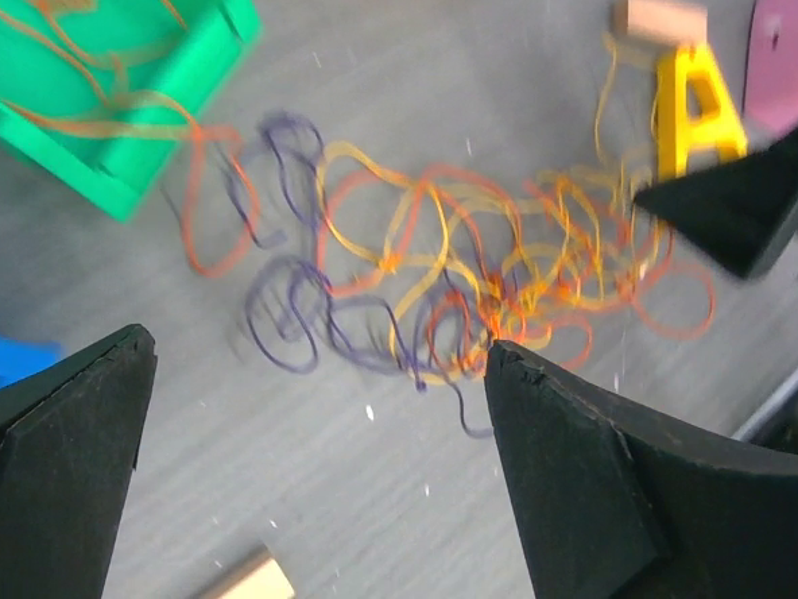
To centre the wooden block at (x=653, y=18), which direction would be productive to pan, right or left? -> right
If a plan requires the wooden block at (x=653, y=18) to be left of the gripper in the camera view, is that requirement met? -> no
